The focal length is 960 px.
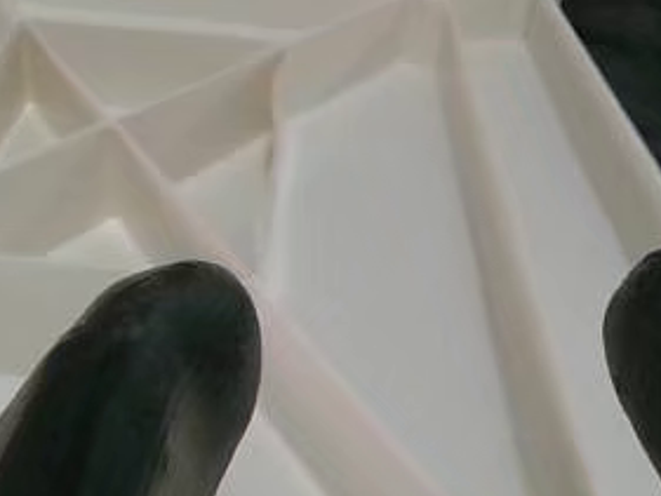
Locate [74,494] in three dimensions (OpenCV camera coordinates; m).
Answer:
(-0.017, 0.016, 0.061)

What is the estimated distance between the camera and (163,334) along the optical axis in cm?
7.9

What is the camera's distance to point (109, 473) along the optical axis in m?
0.064

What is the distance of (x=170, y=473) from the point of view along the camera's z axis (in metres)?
0.070

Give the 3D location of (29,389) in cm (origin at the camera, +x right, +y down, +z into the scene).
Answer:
(-2.3, 1.1, 7.3)

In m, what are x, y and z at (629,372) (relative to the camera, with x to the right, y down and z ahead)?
(0.031, 0.013, 0.097)

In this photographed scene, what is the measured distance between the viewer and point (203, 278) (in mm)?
94

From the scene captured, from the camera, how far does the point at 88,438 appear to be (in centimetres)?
6.5

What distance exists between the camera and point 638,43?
19.40 inches

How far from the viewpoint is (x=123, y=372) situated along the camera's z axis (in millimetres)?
72

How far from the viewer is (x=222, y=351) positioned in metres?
0.088

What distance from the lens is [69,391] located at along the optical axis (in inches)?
2.74
